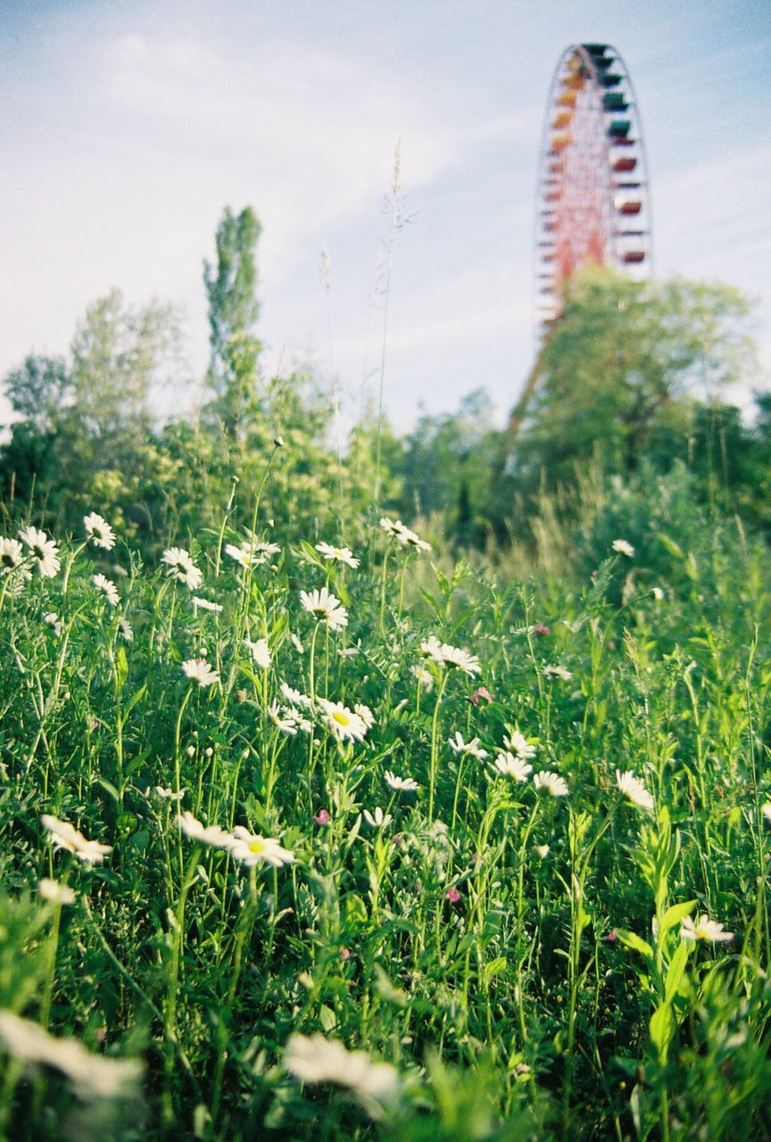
Query: Camera distance of the wildflower @ (x=338, y=1065)?
Result: Seen from the camera, the wildflower @ (x=338, y=1065) lies at a depth of 0.359 meters.
